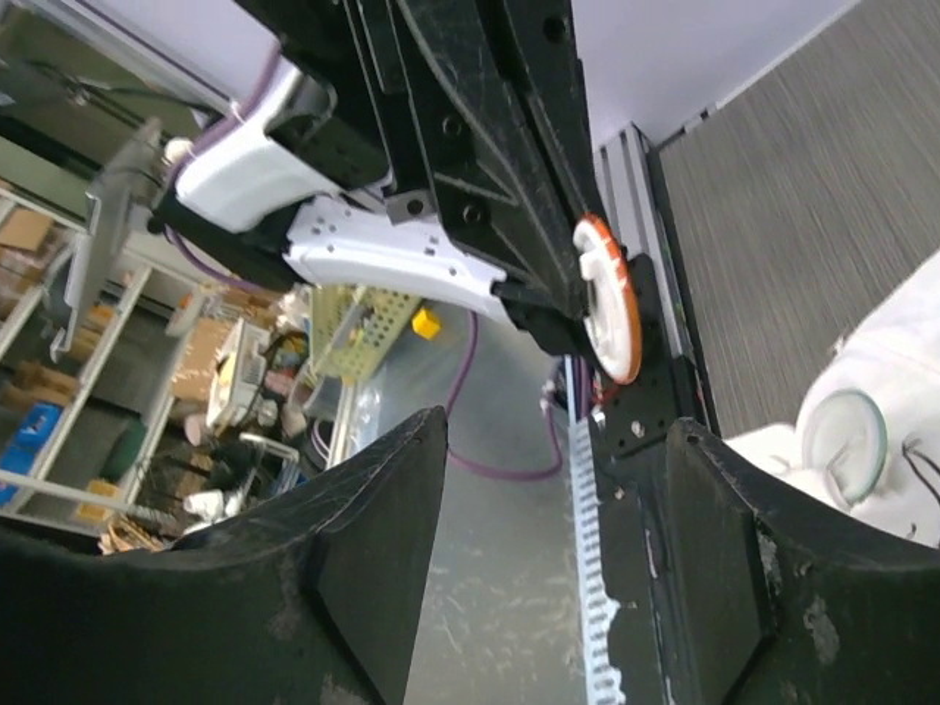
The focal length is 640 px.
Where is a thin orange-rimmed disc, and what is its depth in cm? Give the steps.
Pixel: (591, 238)
Endpoints: (591, 213), (625, 384)
Size in the image = sqrt((625 - 591)^2 + (384 - 213)^2) = 174 px
Real size ≈ 4.3 cm
Distance = focal length * real size / size in the image = 640 * 4.3 / 174 = 15.8 cm
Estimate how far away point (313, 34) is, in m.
0.28
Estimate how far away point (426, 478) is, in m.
0.13
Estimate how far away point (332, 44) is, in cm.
28.4
